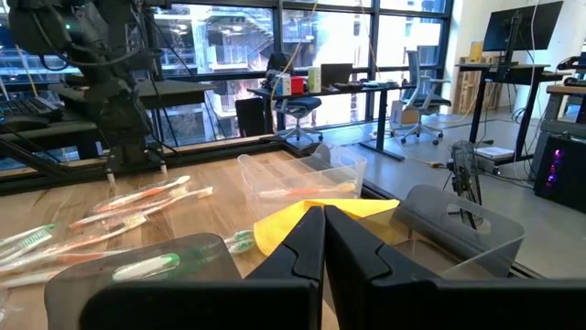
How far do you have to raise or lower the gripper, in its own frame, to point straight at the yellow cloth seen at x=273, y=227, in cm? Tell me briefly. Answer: Move the gripper 15.6 centimeters down.
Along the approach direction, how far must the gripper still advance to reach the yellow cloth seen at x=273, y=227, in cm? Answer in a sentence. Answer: The forward offset of the yellow cloth seen at x=273, y=227 from the gripper's fingertips along the gripper's axis is 23.8 centimeters.
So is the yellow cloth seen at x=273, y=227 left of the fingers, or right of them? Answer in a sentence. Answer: Horizontally, the yellow cloth seen at x=273, y=227 is offset from the gripper to the left.
